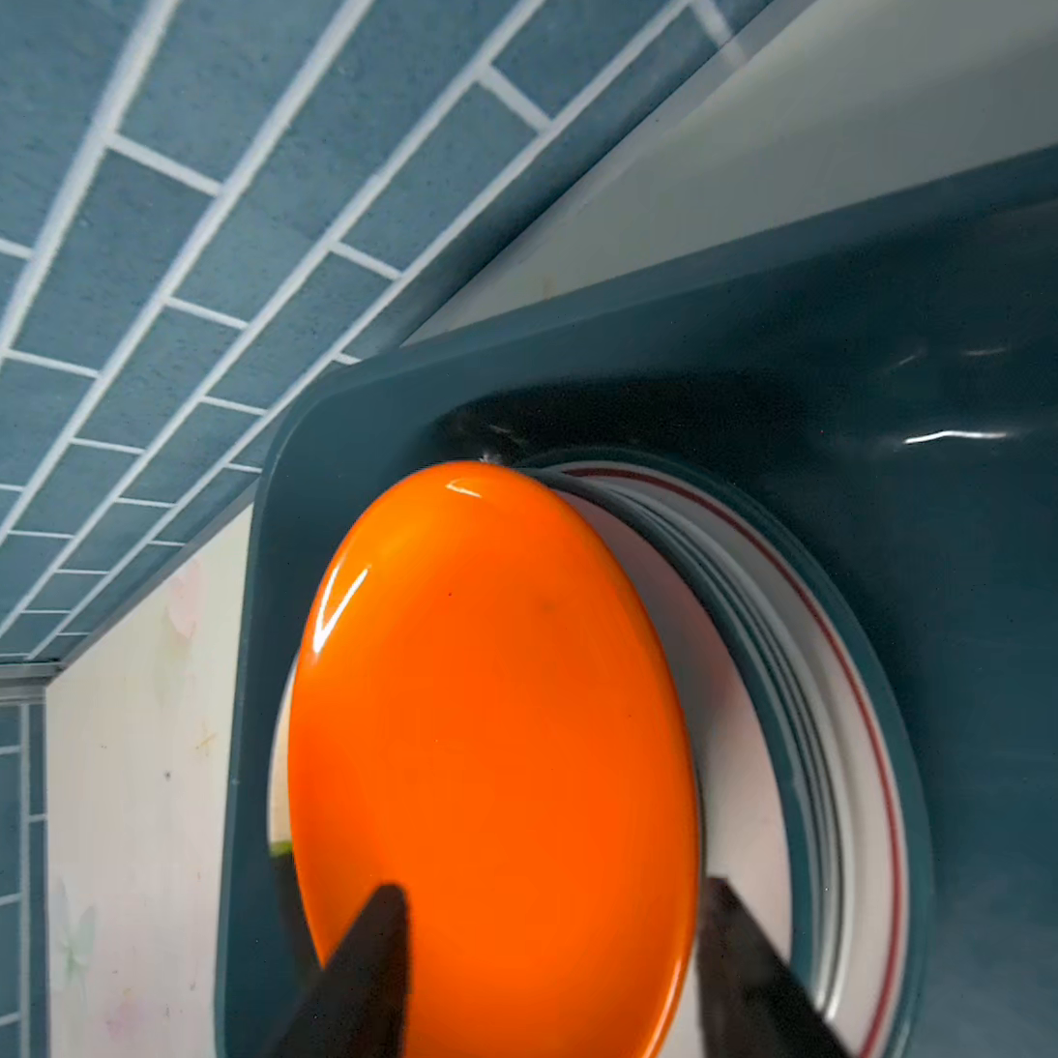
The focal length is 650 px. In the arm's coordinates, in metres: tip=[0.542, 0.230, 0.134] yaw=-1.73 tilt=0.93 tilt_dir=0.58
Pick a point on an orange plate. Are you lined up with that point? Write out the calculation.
Orange plate: pixel (490, 766)
Where the gripper would land if lowered vertically: (741, 823)
Error right in the picture ~ -0.071 m
Error up in the picture ~ 0.006 m
Picture right, in the arm's axes = (cos(yaw), sin(yaw)) = (cos(-1.73), sin(-1.73)) = (-0.159, -0.987)
Picture up, in the arm's axes = (-sin(yaw), cos(yaw)) = (0.987, -0.159)
Move = error right * picture right + error up * picture up = -0.071 * (-0.159, -0.987) + 0.006 * (0.987, -0.159) = (0.017, 0.069) m
Goal = tip + move = (0.542, 0.230) + (0.017, 0.069) = (0.559, 0.299) m
Distance to move = sqrt(0.017**2 + 0.069**2) = 0.071 m
Lined up (within 0.02 m)? 0.071 >= 0.02, so no
